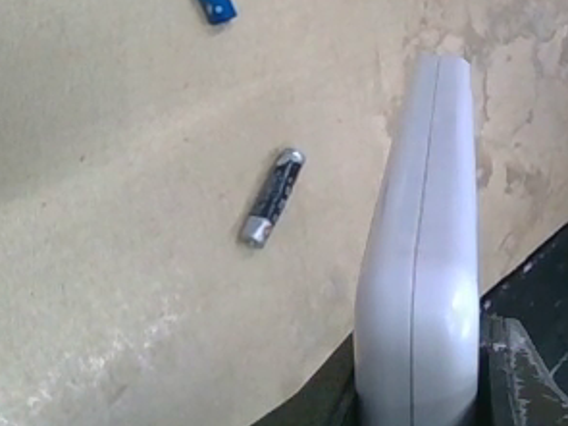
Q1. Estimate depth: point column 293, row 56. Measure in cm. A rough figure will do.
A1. Roughly 36 centimetres.

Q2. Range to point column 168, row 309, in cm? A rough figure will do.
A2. Around 31 centimetres.

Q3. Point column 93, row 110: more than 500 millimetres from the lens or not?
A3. No.

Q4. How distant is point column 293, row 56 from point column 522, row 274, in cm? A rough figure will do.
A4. Roughly 19 centimetres in a straight line.

